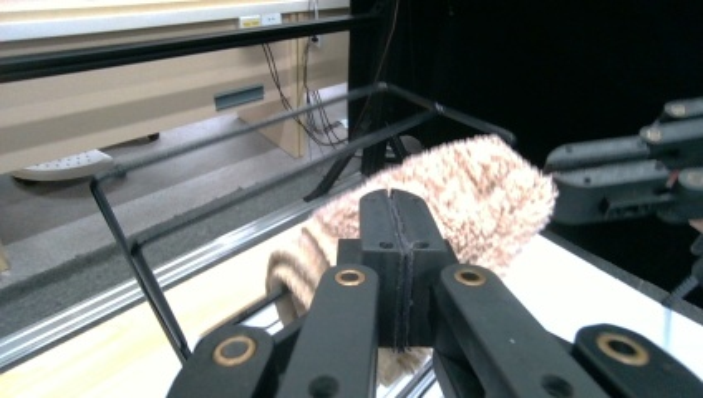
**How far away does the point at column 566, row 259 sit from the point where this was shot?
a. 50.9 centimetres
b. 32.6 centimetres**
a.

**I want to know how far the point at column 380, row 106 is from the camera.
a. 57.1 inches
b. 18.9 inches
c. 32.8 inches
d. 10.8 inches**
a.

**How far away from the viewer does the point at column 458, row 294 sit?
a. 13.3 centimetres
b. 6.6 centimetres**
b.

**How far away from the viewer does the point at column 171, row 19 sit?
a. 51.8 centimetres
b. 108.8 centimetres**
b.

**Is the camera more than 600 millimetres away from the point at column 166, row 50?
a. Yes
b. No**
a.

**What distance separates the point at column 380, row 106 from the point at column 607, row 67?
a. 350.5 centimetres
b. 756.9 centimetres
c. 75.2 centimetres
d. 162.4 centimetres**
c.

